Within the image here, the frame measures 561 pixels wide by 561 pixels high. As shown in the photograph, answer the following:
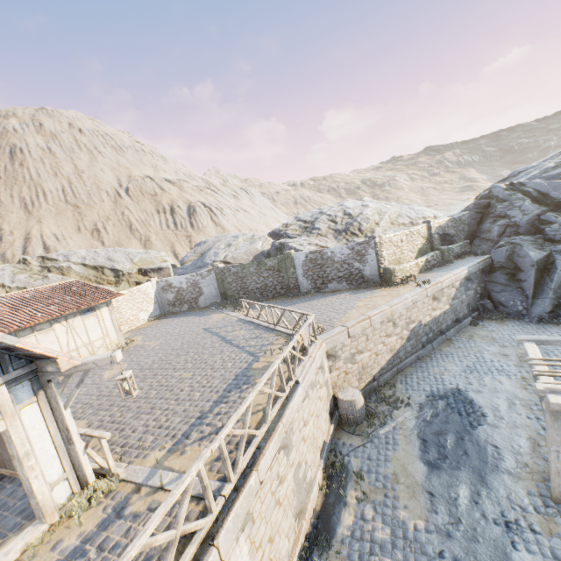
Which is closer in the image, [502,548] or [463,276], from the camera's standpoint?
[502,548]

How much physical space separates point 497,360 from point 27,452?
16821 mm

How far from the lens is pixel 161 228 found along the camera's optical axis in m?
48.6

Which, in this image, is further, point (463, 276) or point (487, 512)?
point (463, 276)

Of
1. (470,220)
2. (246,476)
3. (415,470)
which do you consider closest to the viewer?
(246,476)

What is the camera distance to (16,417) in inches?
205

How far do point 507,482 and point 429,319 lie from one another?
855 cm

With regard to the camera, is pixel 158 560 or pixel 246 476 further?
pixel 246 476

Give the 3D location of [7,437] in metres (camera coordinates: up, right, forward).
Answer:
(-2.91, -5.05, 5.19)

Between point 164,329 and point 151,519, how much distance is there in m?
16.4

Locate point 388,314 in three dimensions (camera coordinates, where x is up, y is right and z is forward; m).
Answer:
(-1.60, 5.15, 13.34)

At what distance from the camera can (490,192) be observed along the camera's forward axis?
21.0m

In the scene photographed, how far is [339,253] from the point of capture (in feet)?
61.6

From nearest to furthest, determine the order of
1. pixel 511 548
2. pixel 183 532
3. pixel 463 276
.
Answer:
pixel 183 532
pixel 511 548
pixel 463 276

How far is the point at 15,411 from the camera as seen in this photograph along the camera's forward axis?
5199mm

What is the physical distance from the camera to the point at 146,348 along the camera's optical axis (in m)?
15.6

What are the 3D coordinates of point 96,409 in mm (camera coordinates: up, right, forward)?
(-4505, -6399, 9773)

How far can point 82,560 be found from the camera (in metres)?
4.67

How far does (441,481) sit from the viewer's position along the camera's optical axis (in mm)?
8062

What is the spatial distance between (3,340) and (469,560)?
404 inches

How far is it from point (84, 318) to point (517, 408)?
2005cm

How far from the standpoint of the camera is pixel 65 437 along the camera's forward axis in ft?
19.2

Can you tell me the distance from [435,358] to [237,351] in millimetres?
10088
